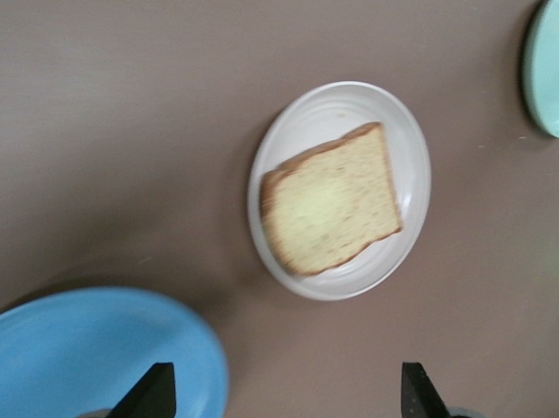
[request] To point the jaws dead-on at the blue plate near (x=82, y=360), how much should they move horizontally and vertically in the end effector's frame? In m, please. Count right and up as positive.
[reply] (-0.158, -0.045)
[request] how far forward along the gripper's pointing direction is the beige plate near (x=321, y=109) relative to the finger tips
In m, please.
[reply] 0.192
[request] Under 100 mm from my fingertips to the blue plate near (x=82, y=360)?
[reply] No
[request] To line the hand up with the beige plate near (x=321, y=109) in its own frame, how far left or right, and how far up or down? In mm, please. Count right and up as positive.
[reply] (16, 150)
